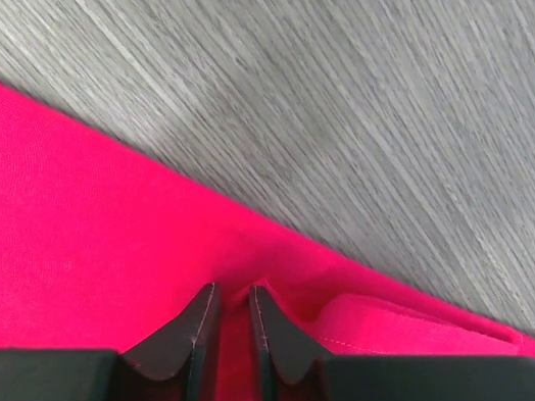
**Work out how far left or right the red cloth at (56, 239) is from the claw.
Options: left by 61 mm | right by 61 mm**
left by 61 mm

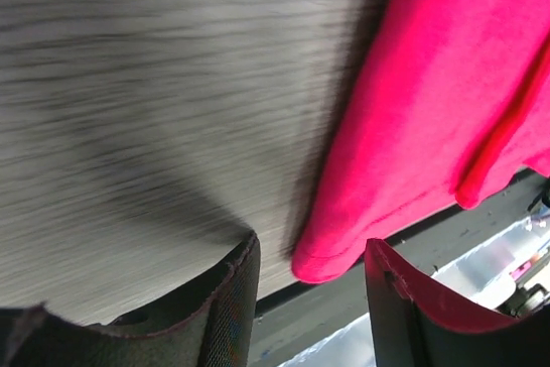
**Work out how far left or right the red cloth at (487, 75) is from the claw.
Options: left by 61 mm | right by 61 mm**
right by 61 mm

